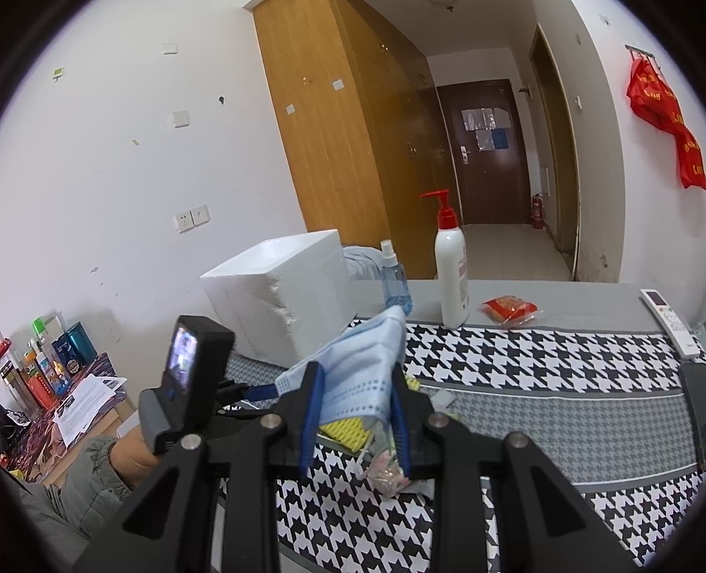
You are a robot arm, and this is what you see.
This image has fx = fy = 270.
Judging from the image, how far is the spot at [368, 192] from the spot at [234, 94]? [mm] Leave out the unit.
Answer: 1015
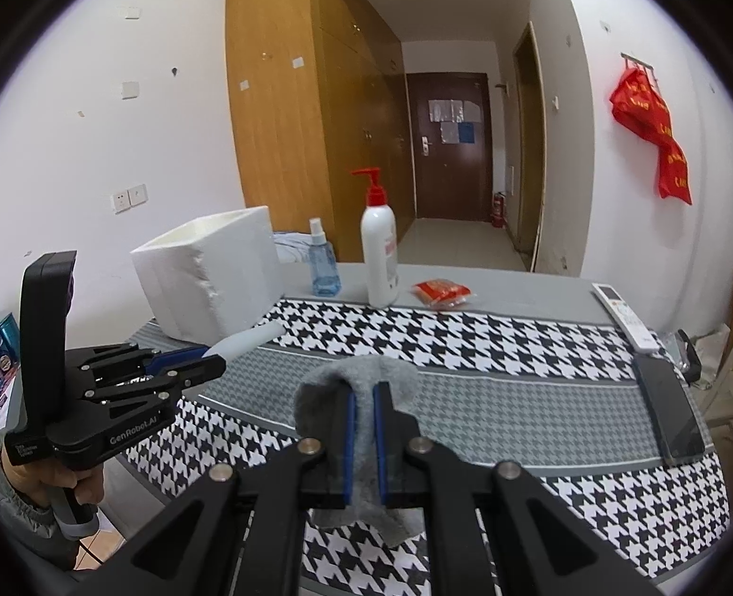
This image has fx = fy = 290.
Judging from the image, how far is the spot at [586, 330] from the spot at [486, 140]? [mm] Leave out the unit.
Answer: 3597
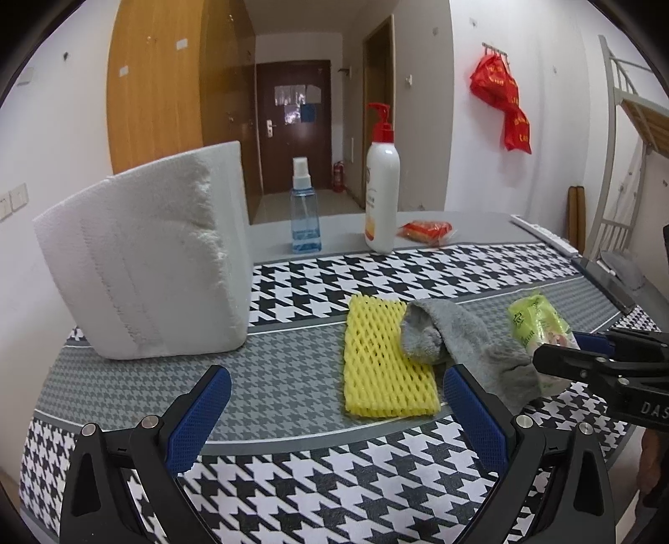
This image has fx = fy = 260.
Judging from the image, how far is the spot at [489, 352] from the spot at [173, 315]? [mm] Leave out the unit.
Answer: 261
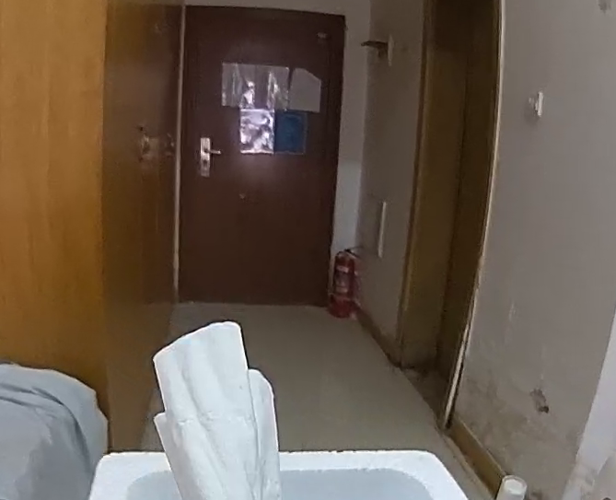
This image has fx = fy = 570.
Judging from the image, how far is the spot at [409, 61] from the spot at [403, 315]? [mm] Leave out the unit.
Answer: 1379
